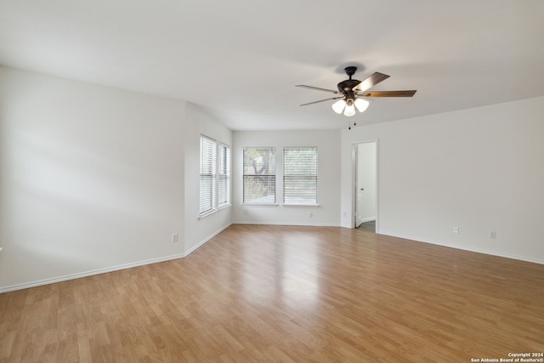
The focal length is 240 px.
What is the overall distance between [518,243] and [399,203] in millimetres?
1970

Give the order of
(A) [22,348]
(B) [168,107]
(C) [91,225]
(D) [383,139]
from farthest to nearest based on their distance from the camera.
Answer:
(D) [383,139], (B) [168,107], (C) [91,225], (A) [22,348]

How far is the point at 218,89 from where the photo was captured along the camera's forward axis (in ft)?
11.6

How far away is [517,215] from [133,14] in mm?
5896

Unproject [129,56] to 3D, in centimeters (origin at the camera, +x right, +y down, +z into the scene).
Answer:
(-151, -133, 257)

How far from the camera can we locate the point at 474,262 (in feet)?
12.8

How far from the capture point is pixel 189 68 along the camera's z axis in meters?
2.85

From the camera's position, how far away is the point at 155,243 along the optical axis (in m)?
3.86

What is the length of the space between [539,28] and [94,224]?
524 cm

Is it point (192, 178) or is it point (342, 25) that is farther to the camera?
point (192, 178)

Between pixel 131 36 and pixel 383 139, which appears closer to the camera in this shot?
pixel 131 36

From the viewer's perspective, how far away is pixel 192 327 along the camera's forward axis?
2.20 meters

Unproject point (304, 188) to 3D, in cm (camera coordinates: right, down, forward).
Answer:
(91, 19, 670)

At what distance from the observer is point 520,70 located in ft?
9.46

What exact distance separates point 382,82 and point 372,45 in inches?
42.1

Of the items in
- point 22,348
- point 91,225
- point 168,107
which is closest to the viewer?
point 22,348

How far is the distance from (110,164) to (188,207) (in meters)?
1.33

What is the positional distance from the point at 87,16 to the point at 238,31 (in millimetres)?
1188

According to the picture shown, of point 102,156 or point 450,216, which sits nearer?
point 102,156

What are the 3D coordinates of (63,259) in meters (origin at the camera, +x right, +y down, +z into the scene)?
(-2.72, 1.02, 3.16)

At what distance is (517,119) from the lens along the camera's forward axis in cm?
401

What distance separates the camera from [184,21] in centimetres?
198

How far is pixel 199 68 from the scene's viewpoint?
9.36 feet
